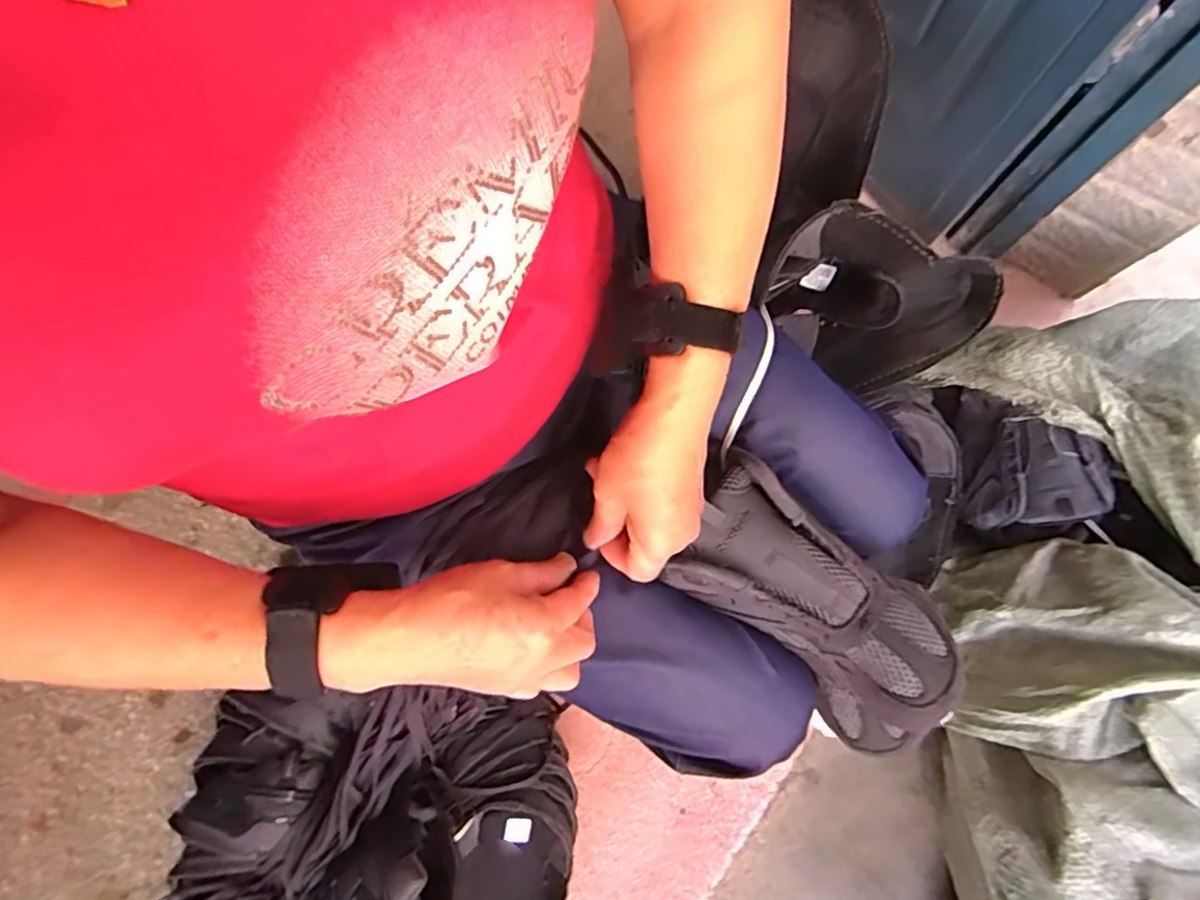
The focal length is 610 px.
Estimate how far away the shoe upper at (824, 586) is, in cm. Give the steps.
Edges: (705, 504), (945, 718)
True size ≈ 21.4 cm
Size in the image = √((945 − 705)² + (718 − 504)²) = 322 px
Depth = focal length × true size / size in the image = 610 × 21.4 / 322 = 40.5 cm
